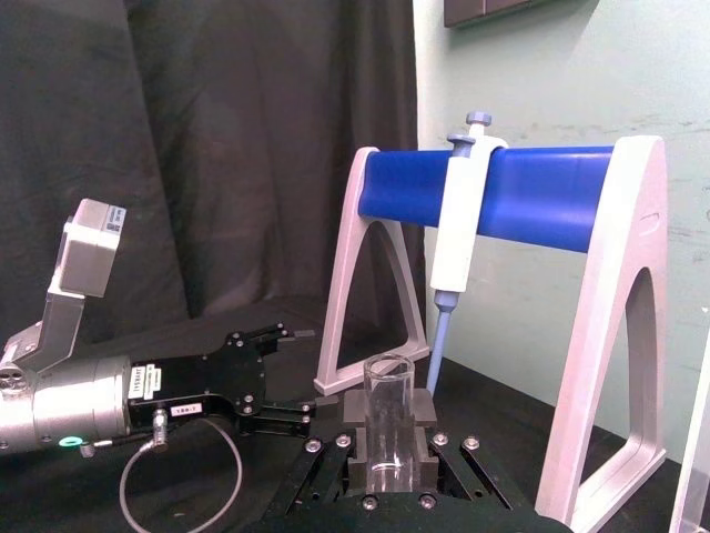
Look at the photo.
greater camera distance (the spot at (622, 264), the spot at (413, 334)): the spot at (413, 334)
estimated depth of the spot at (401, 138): 853 mm
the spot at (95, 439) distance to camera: 300 mm
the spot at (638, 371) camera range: 338 mm
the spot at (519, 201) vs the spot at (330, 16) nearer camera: the spot at (519, 201)
